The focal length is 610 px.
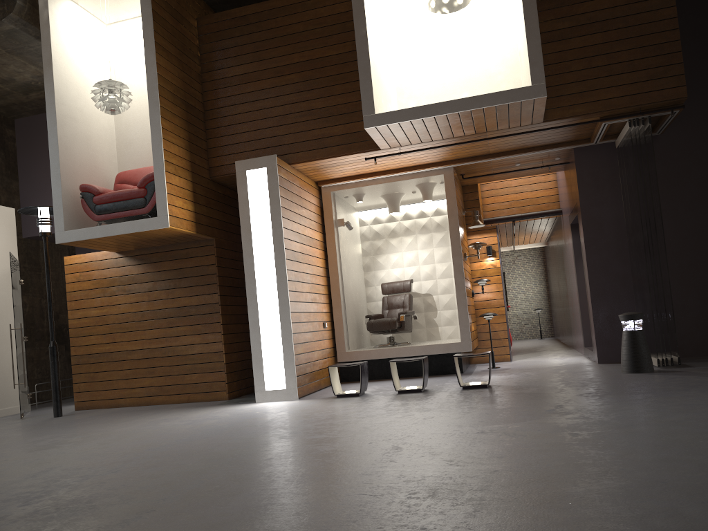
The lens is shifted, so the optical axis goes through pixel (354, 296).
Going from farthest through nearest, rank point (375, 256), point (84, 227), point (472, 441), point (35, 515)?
point (375, 256) → point (84, 227) → point (472, 441) → point (35, 515)

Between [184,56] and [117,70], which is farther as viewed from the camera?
[117,70]

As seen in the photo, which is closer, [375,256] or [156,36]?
[156,36]

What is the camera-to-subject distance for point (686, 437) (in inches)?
142

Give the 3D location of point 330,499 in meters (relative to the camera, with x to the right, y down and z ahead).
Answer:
(-0.12, 1.00, 3.00)

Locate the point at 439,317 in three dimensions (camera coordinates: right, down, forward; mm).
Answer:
(1473, 360, 10564)

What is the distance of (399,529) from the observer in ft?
8.11

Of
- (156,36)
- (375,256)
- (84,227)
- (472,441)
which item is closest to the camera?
(472,441)

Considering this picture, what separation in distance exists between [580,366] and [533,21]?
443 centimetres

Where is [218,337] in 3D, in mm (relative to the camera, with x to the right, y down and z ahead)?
(-1850, 560, 8382)

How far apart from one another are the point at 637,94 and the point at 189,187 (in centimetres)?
555

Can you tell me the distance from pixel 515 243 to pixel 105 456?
12230 millimetres

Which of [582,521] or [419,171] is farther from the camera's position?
[419,171]

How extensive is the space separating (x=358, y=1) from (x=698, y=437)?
5.78m

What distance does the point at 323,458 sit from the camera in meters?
3.96

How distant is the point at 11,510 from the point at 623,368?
6.25 m

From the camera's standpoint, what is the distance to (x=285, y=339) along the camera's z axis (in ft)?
25.0

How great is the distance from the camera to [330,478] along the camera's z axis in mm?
3433

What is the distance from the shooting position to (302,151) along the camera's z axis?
26.7 ft

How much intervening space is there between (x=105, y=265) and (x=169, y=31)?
3.36 meters

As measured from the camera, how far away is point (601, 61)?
723 centimetres

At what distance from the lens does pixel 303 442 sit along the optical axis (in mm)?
4604

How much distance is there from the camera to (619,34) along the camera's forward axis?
7188 millimetres
